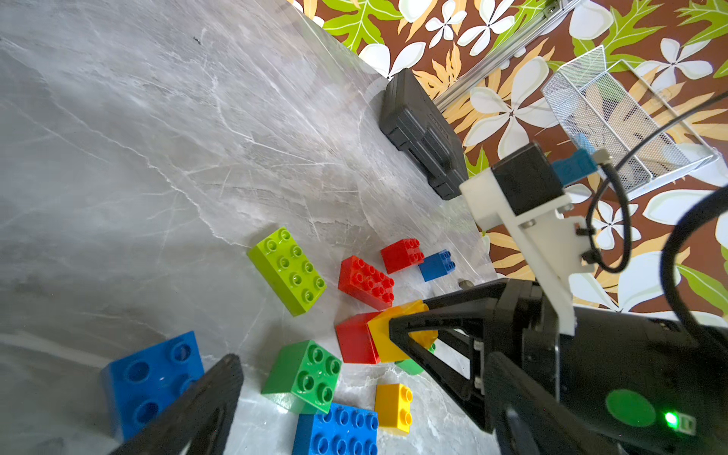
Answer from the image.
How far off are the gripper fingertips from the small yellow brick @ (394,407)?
I'd put it at 0.162 meters.
